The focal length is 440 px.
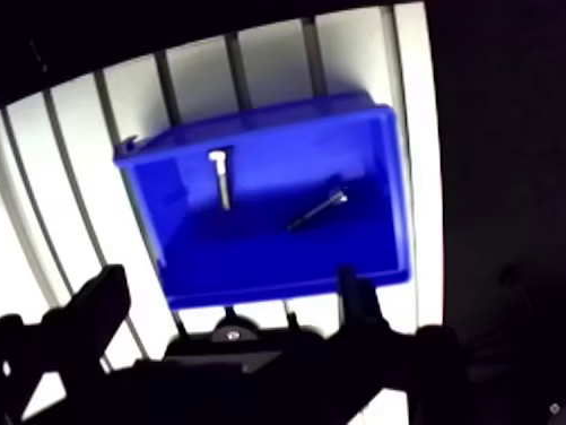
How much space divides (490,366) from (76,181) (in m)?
1.707

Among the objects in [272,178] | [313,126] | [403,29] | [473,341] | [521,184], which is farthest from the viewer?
[473,341]

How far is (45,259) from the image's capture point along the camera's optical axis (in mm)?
352

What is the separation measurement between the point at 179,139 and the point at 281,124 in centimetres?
6.3

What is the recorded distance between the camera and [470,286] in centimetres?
138.3

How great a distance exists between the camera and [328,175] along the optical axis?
29.3 cm

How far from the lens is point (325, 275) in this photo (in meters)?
0.255

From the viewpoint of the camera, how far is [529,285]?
1.362 m

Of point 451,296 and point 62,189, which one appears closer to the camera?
point 62,189

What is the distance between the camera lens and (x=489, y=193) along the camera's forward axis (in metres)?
1.242

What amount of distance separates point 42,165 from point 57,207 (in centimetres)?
3.8

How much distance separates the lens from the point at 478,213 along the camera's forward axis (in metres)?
1.271

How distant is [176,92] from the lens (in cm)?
28.0

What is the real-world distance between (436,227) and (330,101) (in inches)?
5.06

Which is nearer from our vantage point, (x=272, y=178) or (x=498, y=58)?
(x=272, y=178)

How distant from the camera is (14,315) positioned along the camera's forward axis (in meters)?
0.125

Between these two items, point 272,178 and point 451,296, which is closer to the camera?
point 272,178

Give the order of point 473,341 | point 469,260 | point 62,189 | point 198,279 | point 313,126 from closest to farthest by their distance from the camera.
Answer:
point 313,126 → point 198,279 → point 62,189 → point 469,260 → point 473,341

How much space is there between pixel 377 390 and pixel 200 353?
0.266m

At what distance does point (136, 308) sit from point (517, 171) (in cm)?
122.5

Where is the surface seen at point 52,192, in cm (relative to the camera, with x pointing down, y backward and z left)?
(-1.7, -32.1, 19.1)

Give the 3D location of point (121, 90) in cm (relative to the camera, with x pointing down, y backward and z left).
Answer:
(-8.6, -28.2, 11.4)

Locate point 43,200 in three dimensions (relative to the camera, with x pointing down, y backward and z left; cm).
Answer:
(-1.1, -32.5, 20.2)
